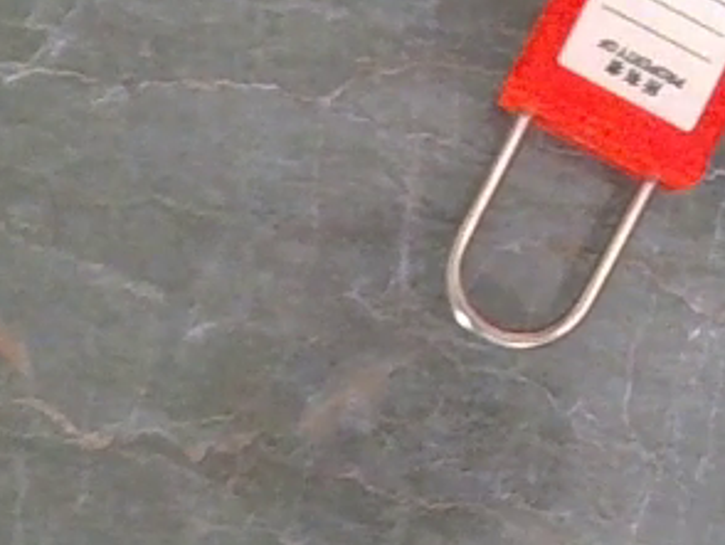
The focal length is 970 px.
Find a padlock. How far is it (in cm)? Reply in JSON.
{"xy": [662, 23], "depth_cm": 17.0}
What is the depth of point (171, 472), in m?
0.198
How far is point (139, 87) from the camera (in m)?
0.192
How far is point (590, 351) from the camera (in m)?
0.195
